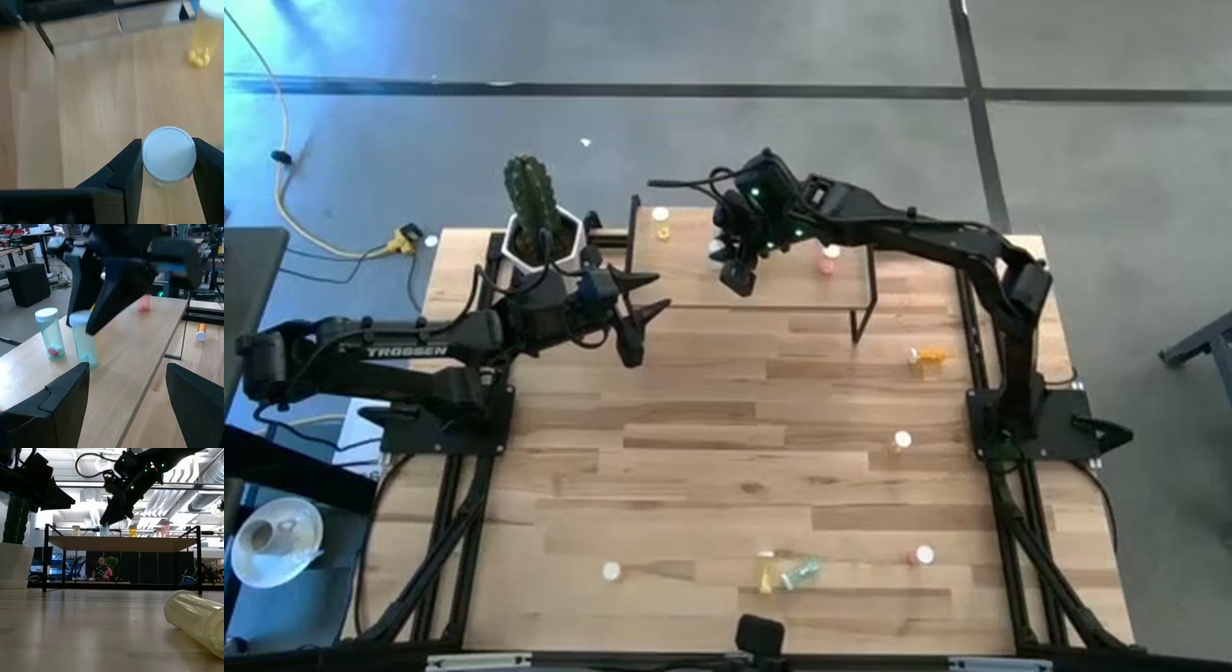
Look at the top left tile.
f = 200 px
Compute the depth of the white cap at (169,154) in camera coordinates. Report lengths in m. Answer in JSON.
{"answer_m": 0.090}
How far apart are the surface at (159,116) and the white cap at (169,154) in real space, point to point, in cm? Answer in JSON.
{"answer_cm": 8.1}
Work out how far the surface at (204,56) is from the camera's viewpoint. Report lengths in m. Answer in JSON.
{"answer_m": 0.173}
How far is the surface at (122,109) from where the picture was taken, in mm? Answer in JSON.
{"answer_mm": 176}
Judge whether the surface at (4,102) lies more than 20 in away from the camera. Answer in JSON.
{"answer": false}
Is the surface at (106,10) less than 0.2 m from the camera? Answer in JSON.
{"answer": false}
